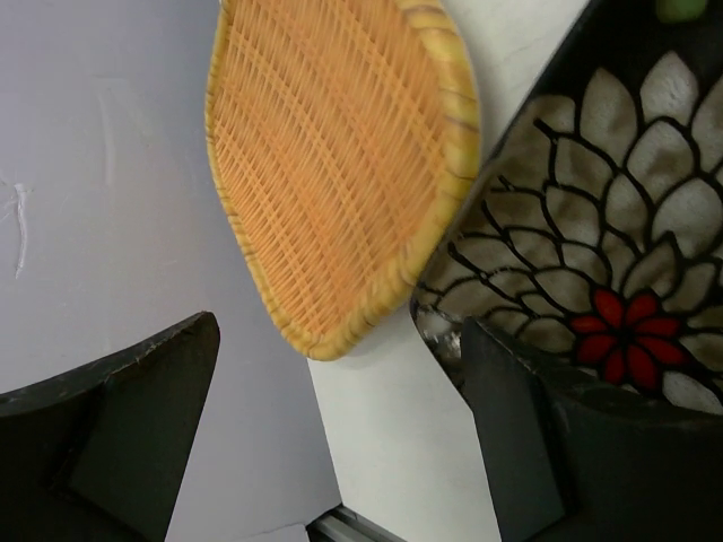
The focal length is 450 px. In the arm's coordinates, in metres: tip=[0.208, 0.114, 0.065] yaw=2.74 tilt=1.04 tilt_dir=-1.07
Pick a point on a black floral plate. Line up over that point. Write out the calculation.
Black floral plate: at (585, 251)
Where the gripper would land: (407, 303)
Offset right in the picture ~ 0.058 m
Offset up in the picture ~ 0.032 m
Picture right, in the arm's axes = (cos(yaw), sin(yaw)) = (cos(2.74), sin(2.74)) = (-0.920, 0.391)
Picture up, in the arm's axes = (-sin(yaw), cos(yaw)) = (-0.391, -0.920)
Move = offset right * picture right + offset up * picture up = 0.058 * (-0.920, 0.391) + 0.032 * (-0.391, -0.920) = (-0.066, -0.007) m
Goal = tip + move = (0.208, 0.114) + (-0.066, -0.007) = (0.142, 0.107) m
Distance to move = sqrt((-0.066)**2 + (-0.007)**2) = 0.066 m
Lined up before moving (within 0.02 m)? 0.066 >= 0.02, so no
